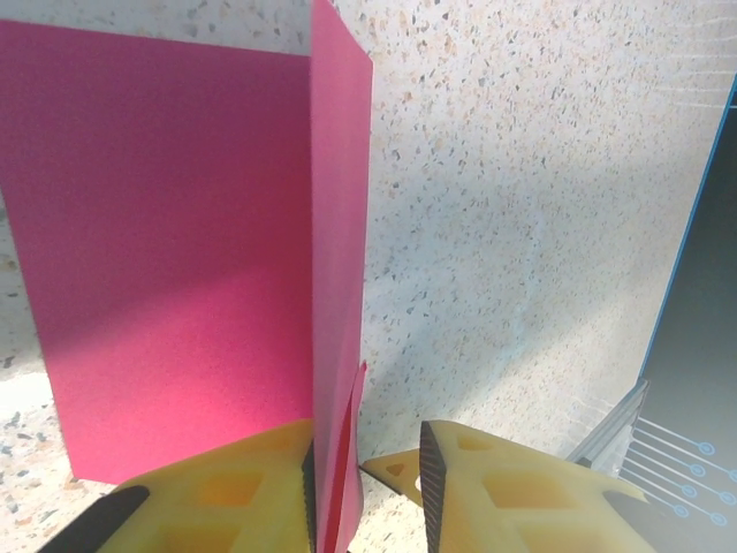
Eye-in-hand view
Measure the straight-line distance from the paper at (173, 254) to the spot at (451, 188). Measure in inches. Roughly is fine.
The direct distance between the paper at (173, 254) and the spot at (451, 188) works out to 5 inches.
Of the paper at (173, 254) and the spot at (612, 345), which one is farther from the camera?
Comparing the spot at (612, 345) with the paper at (173, 254), the object at greater depth is the spot at (612, 345).
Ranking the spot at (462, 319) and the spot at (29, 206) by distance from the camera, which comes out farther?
In this photo, of the spot at (462, 319) and the spot at (29, 206), the more distant one is the spot at (462, 319).
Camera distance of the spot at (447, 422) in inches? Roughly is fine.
The image puts the spot at (447, 422) at a depth of 3 inches.
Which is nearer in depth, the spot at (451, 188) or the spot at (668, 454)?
Of the two, the spot at (451, 188) and the spot at (668, 454), the one nearest the camera is the spot at (451, 188).
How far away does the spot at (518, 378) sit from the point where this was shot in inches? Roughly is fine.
In camera coordinates, the spot at (518, 378) has a depth of 12 inches.
